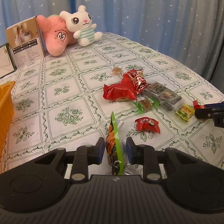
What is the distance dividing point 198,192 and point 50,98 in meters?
0.293

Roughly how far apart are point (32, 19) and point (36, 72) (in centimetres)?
22.4

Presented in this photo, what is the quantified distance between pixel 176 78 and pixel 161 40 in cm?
66.3

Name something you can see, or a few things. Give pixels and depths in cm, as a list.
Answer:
- red packet (119, 90): 23.1 cm
- cardboard box (26, 44): 37.1 cm
- white bunny plush (82, 24): 40.6 cm
- pink plush (55, 37): 41.0 cm

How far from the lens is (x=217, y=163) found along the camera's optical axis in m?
0.145

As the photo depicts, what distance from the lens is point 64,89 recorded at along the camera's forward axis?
28.5 cm

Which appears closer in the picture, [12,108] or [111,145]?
[111,145]

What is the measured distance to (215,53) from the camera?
0.782 meters

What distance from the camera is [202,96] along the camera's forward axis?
0.828 ft

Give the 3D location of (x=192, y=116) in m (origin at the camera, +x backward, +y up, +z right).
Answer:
(-0.215, -0.009, 0.156)

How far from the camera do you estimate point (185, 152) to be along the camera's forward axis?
0.169m

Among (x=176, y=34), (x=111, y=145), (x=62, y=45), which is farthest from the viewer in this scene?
(x=176, y=34)

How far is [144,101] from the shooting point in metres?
0.228

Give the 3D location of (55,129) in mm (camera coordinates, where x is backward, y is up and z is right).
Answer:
(-210, -31, -99)

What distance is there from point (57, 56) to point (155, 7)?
0.679 m

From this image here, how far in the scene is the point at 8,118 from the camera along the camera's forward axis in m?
0.207

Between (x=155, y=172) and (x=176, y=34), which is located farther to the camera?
(x=176, y=34)

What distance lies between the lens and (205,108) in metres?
0.178
